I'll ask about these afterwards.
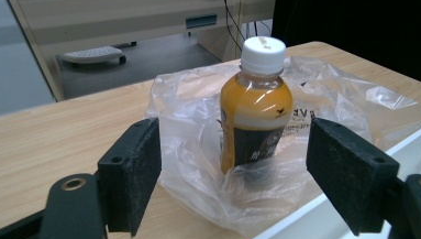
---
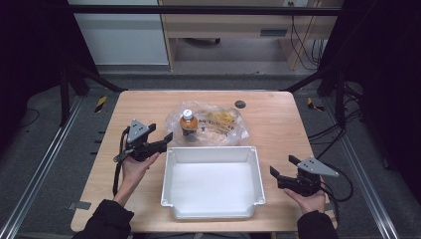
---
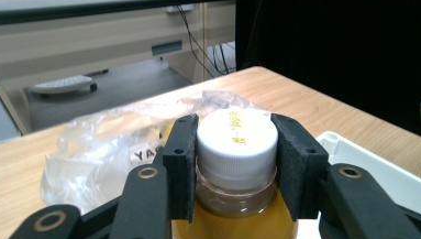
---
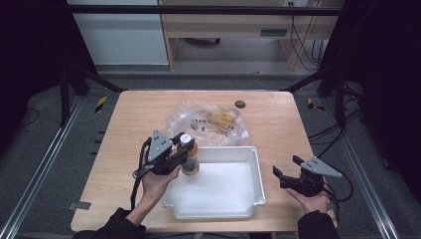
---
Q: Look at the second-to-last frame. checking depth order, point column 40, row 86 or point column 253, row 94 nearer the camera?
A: Point column 253, row 94.
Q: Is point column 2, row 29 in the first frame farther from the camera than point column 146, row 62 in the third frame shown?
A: No.
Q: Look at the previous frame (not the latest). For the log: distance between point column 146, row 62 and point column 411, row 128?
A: Approximately 2073 millimetres.
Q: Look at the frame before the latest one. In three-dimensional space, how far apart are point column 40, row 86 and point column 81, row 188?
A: Approximately 1787 millimetres.
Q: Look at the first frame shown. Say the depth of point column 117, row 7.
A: Approximately 1209 millimetres.
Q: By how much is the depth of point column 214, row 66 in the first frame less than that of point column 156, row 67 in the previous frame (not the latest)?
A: 1904 millimetres.
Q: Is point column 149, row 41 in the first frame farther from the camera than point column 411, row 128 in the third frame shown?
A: Yes.
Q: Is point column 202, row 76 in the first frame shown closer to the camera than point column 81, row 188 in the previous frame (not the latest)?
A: No.
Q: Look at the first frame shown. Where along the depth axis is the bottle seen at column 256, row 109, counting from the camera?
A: Approximately 172 millimetres.
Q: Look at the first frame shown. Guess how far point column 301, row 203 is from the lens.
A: Approximately 170 millimetres.
